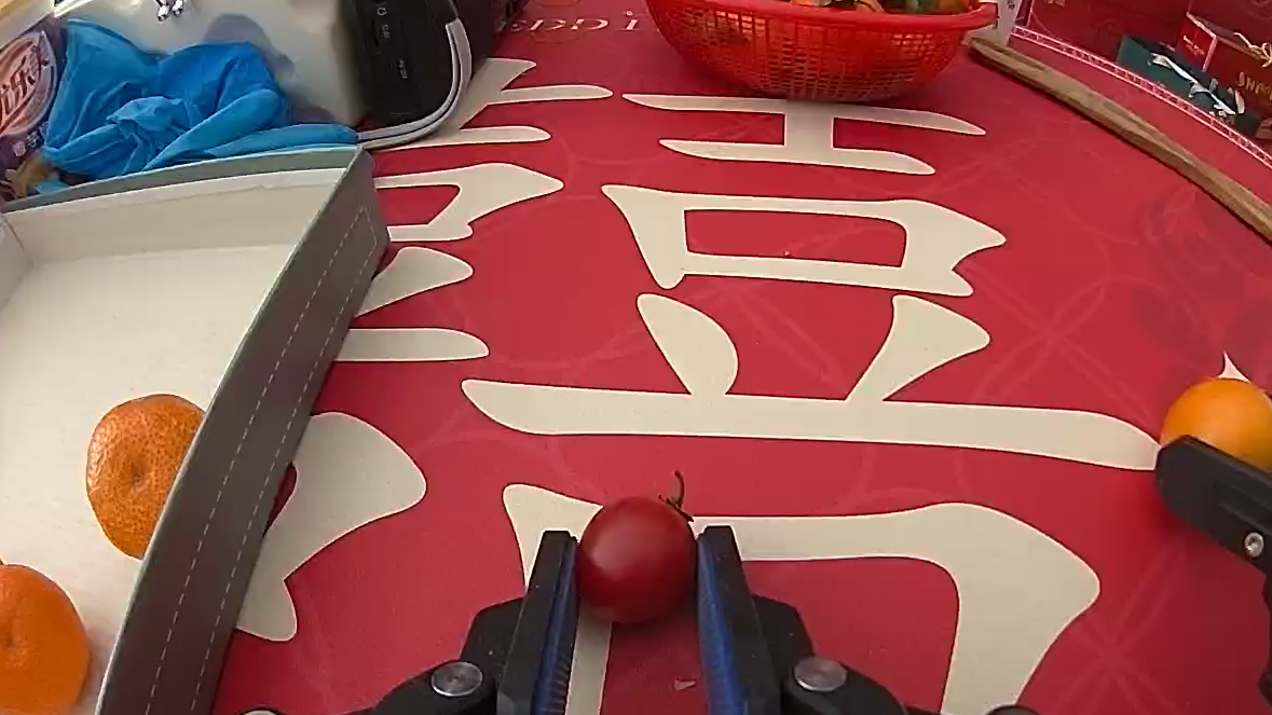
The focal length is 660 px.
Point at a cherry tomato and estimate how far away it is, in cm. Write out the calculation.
Position in the image: (636, 559)
Endpoints: (625, 497), (647, 623)
Size in the image = √((647 − 625)² + (623 − 497)²) = 128 px
True size ≈ 2.3 cm
Distance = focal length × true size ÷ size in the image = 660 × 2.3 ÷ 128 = 11.9 cm
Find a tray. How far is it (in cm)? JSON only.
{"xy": [250, 470], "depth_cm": 12.6}
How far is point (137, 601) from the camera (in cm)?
8.6
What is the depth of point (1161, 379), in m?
0.15
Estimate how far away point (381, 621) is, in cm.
12.1
